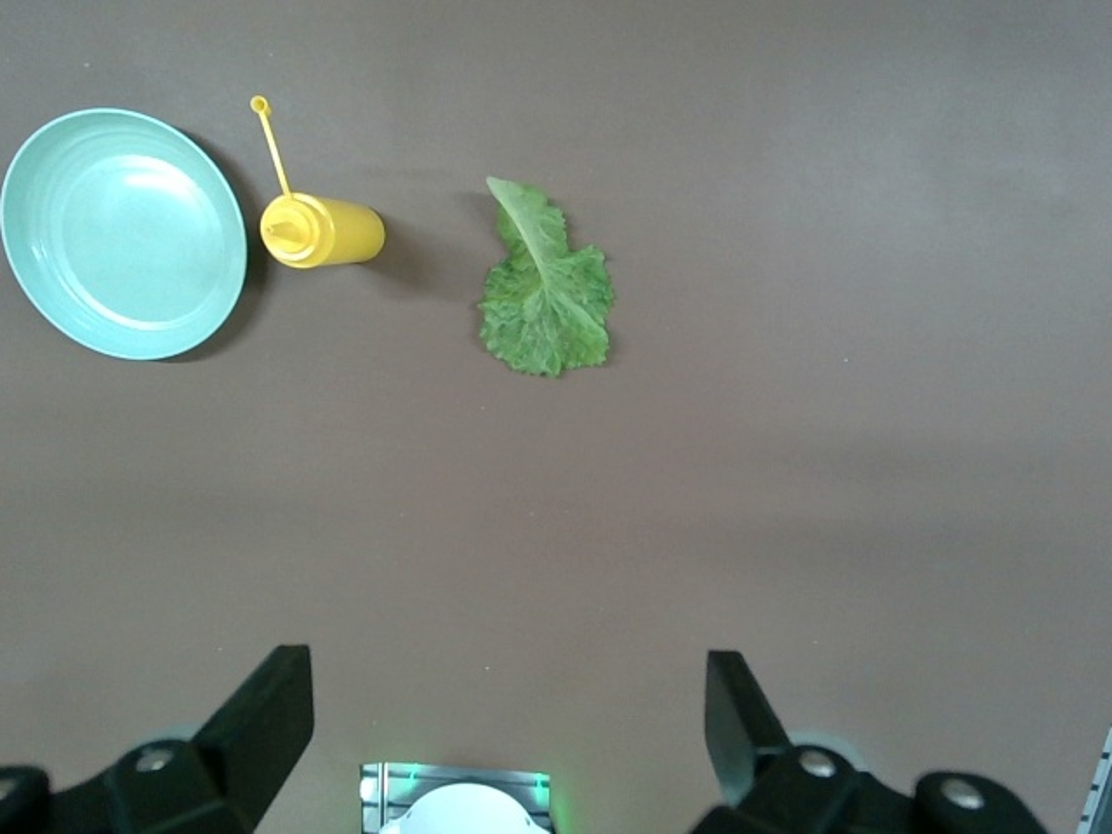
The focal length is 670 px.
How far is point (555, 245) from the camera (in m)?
0.554
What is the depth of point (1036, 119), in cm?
54.5
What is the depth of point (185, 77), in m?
0.540
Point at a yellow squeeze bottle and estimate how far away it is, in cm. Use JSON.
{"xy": [306, 230], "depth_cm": 42.2}
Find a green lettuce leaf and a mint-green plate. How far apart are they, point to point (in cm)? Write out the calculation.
Green lettuce leaf: at (546, 303), depth ~ 56.3 cm
Mint-green plate: at (122, 221), depth ~ 56.1 cm
Gap in the image plane ~ 36.4 cm
Depth gap = 56.3 - 56.1 = 0.2 cm
Straight-line distance = sqrt(gap in the image plane**2 + depth gap**2) = sqrt(36.4**2 + 0.2**2) = 36.4 cm
